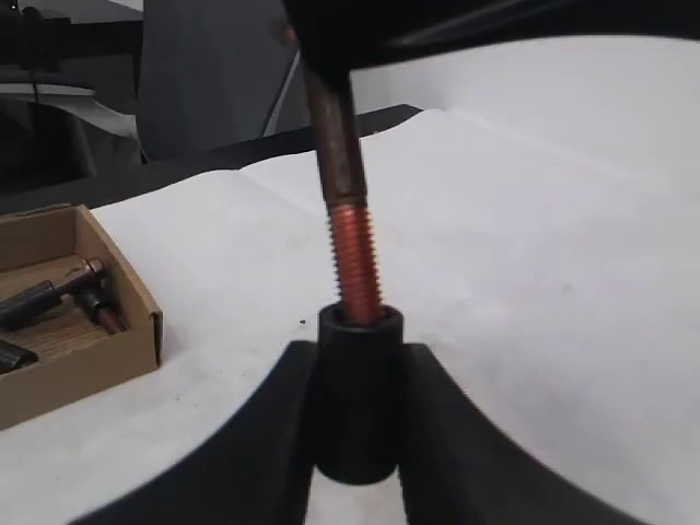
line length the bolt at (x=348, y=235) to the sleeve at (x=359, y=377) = 2.7 cm.
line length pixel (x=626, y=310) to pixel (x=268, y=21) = 70.0 cm.
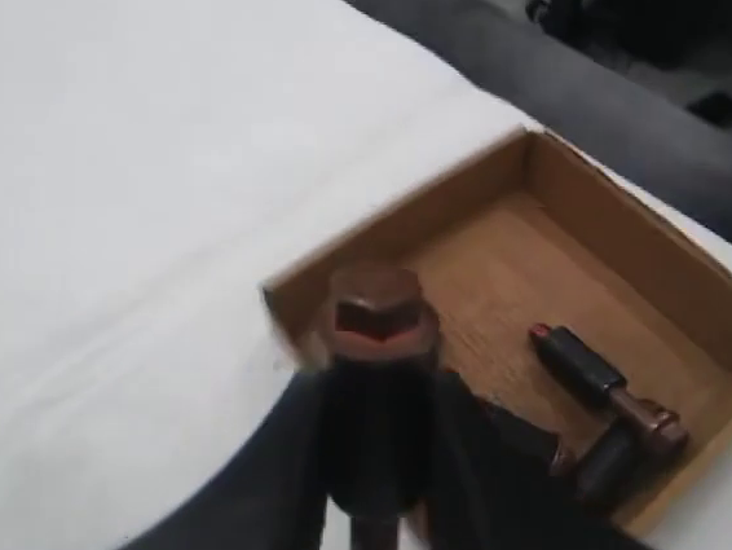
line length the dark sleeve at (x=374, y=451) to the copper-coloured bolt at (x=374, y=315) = 2.2 cm.
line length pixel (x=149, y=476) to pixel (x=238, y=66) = 24.9 cm.
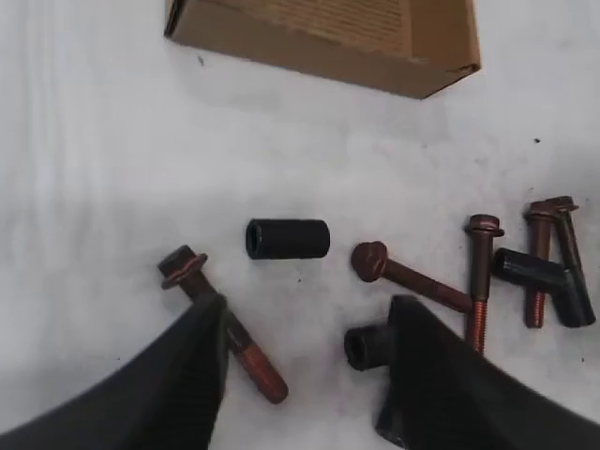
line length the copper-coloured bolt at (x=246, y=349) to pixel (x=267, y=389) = 1.9 cm.
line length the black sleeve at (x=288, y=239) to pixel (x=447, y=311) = 10.5 cm.
